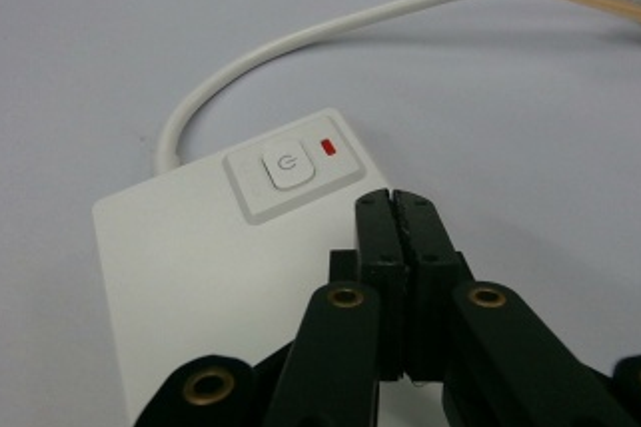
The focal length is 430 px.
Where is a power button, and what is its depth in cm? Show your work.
Position in the image: (290, 166)
Edge pixels: (268, 172), (306, 153)
Apparent size = √((306 - 268)² + (172 - 153)²) = 42 px
Physical size ≈ 1.3 cm
Distance = focal length · physical size / apparent size = 430 · 1.3 / 42 = 13.3 cm
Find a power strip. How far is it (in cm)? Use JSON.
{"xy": [220, 234], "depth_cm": 12.3}
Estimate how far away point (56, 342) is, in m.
0.134
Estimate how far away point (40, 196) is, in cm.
16.6
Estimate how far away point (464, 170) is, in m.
0.160
